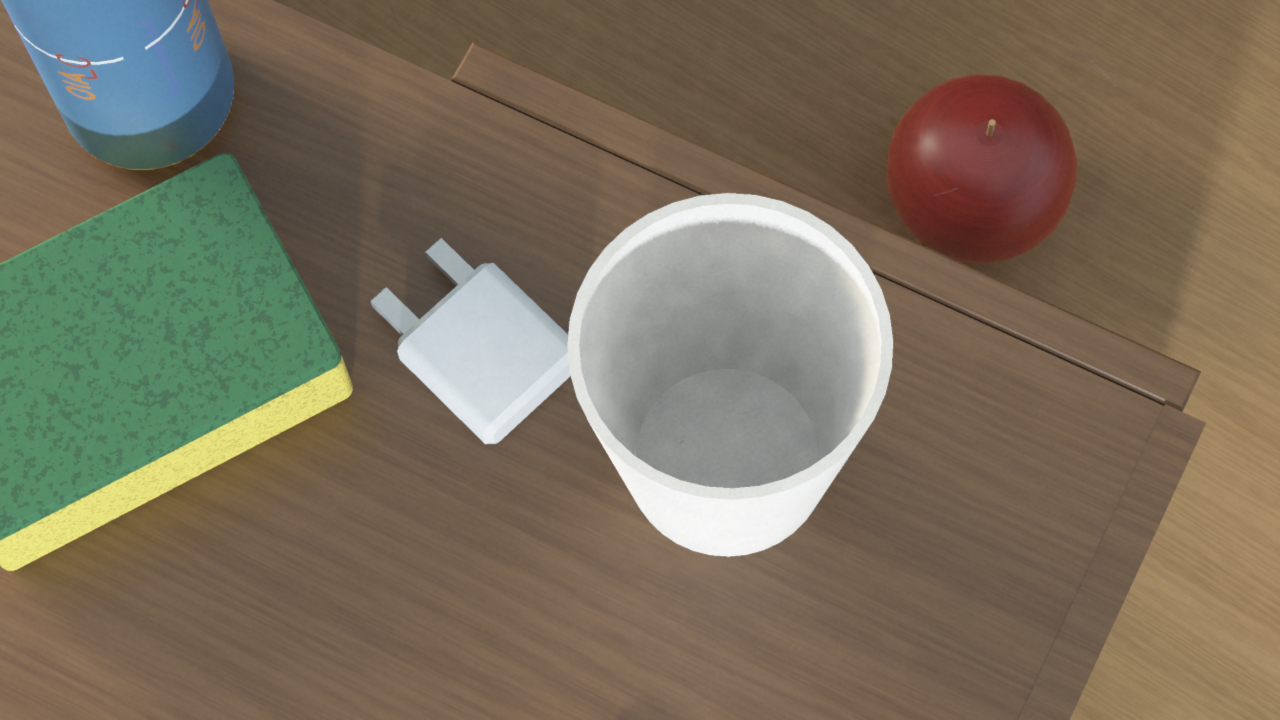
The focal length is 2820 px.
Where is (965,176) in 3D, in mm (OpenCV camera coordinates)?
(122, -69, 1054)

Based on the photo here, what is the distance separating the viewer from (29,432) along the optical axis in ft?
2.582

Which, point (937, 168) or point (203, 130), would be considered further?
point (937, 168)

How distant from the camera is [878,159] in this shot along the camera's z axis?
3.696ft

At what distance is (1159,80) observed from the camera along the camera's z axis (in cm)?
113.5

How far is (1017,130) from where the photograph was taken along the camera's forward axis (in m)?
1.057

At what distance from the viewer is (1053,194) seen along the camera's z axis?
106.4 cm

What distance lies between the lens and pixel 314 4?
1.155 meters

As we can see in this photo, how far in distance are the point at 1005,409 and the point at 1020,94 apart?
27.7 centimetres

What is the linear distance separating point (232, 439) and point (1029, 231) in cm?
37.9

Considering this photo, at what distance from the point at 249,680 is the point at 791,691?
0.153 meters

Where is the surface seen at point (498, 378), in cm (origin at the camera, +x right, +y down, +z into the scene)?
(-4.1, 0.5, 81.0)

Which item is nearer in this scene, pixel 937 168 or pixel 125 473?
pixel 125 473

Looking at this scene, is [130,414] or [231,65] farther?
[231,65]

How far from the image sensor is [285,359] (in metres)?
0.793

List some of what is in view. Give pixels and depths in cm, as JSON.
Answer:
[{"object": "charger", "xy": [480, 346], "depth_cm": 81.3}]

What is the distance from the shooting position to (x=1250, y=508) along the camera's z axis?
1.075m

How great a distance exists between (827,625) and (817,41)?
40.2 centimetres
